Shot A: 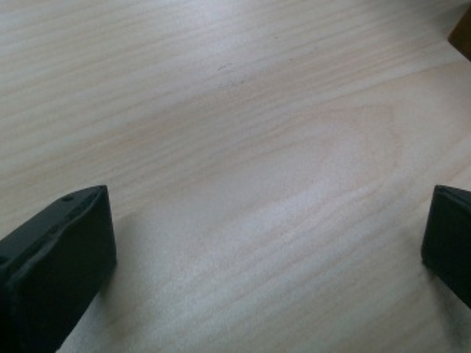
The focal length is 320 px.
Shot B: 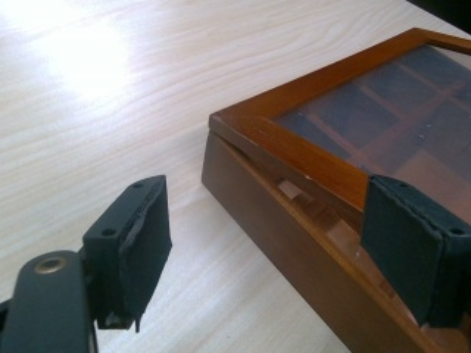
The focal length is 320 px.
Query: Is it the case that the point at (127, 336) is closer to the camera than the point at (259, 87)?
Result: yep
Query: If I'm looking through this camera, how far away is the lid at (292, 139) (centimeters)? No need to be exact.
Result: 18
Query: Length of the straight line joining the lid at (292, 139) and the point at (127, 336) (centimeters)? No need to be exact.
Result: 13
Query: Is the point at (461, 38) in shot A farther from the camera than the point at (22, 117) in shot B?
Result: nope
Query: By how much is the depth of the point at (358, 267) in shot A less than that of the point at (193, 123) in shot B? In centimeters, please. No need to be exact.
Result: 17
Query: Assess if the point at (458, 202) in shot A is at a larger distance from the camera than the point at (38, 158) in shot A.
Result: nope
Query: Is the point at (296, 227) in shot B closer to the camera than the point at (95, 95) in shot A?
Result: nope
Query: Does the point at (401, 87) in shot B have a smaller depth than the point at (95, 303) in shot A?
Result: nope
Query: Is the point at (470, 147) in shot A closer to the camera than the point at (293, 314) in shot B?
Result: yep
